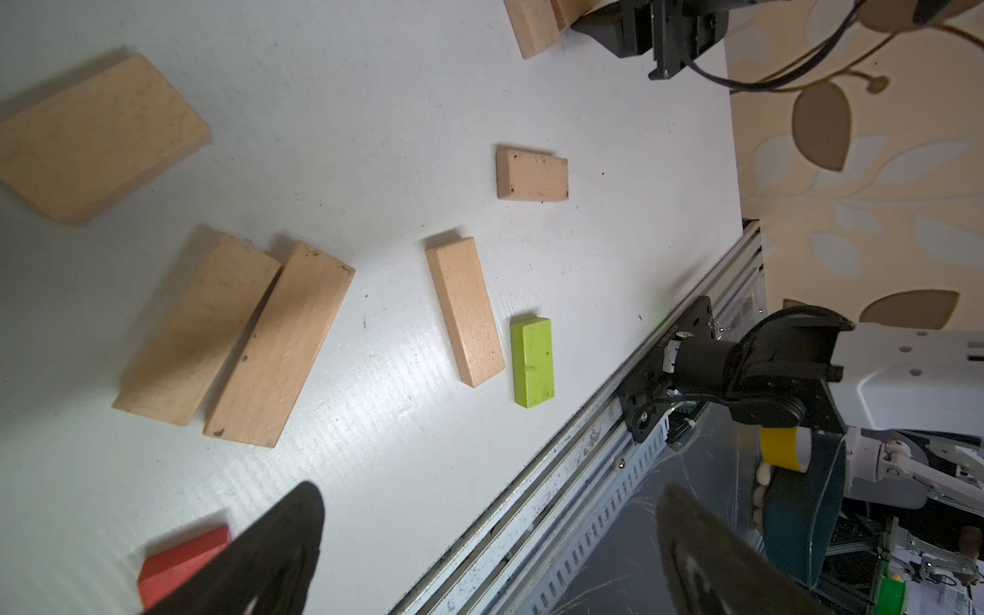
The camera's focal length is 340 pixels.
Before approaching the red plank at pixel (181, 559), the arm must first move 13.0 cm left and 6.7 cm down.
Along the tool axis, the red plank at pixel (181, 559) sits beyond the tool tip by 2.1 cm.
